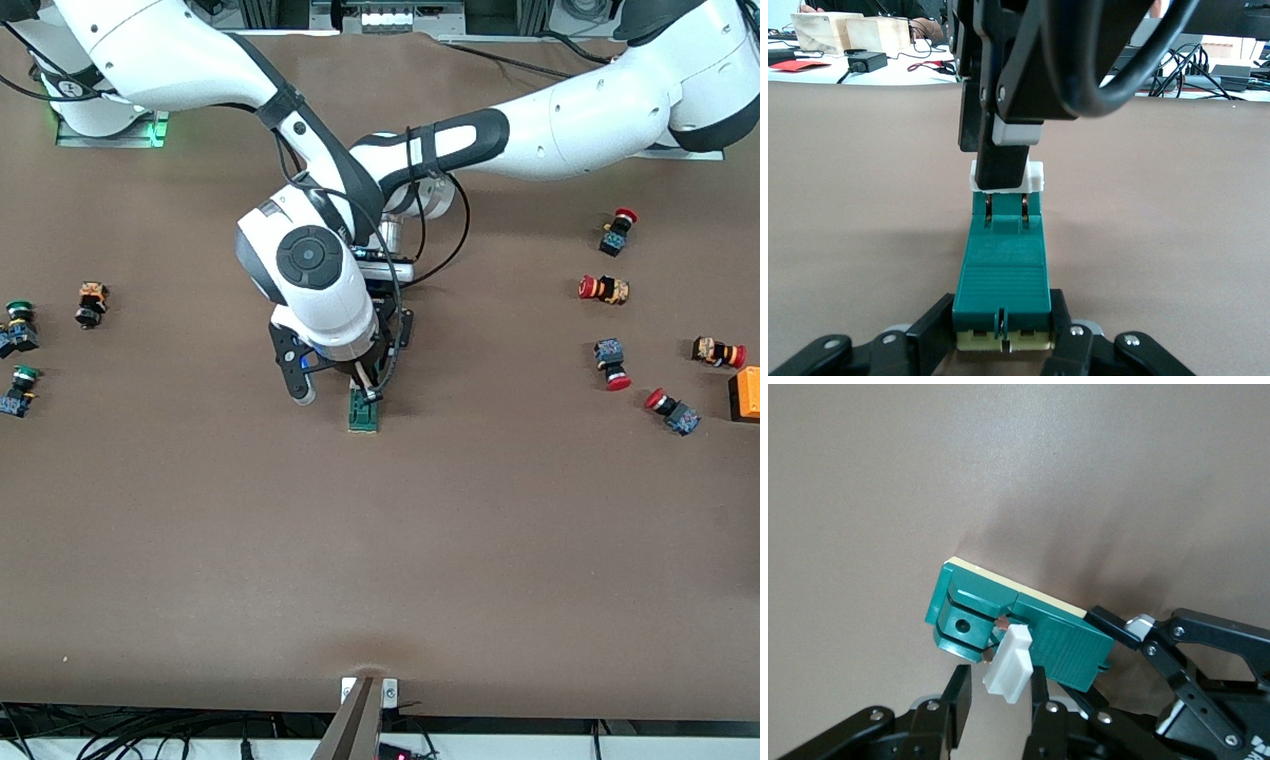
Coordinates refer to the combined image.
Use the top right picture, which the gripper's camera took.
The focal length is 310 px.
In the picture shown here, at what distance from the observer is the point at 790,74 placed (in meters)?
0.620

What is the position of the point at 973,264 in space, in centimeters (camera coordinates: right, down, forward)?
(-2.3, 3.5, 14.5)

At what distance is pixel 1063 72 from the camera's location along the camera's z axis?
7.6 cm

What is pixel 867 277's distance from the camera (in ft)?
0.573

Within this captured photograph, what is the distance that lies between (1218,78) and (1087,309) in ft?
2.438

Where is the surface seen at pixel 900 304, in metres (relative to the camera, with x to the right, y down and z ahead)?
(-0.064, 0.060, 0.160)

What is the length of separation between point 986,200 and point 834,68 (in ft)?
2.340

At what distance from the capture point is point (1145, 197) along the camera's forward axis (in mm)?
263

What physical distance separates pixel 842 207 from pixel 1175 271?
0.788 ft

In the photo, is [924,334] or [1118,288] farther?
[1118,288]

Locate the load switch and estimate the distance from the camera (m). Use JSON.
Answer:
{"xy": [1003, 275], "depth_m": 0.140}

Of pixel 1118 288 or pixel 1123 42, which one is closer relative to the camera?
pixel 1123 42

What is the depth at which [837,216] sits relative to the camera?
0.730ft

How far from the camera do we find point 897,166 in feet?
0.960

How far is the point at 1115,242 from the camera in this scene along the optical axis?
21.0 centimetres

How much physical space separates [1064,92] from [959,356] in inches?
4.81

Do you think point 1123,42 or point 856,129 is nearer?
point 1123,42

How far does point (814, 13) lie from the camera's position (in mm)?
835
